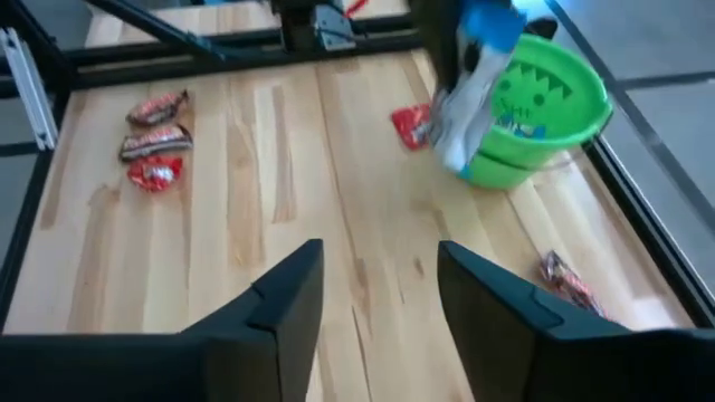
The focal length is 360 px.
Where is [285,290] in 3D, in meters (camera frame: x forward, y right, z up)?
(0.073, -0.014, -0.018)

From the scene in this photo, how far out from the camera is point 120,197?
460 millimetres

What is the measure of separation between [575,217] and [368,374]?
1.045 feet

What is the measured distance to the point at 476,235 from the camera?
1.445ft

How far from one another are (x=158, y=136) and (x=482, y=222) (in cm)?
43.6

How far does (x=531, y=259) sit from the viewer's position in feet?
1.39

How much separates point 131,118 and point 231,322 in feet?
1.79

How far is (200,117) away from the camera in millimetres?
530

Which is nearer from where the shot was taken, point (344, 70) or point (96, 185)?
point (96, 185)

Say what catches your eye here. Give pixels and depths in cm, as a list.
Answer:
- blue candy [486,26]: 14.0 cm

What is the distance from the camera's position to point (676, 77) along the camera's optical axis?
1816 millimetres

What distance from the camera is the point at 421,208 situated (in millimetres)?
458

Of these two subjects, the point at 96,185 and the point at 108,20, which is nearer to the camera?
the point at 96,185

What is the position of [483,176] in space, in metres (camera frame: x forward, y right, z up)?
(0.441, 0.154, 0.027)

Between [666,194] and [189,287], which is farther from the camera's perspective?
[666,194]

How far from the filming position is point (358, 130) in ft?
1.71

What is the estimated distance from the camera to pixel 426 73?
22.99 inches

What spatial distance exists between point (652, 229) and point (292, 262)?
502mm
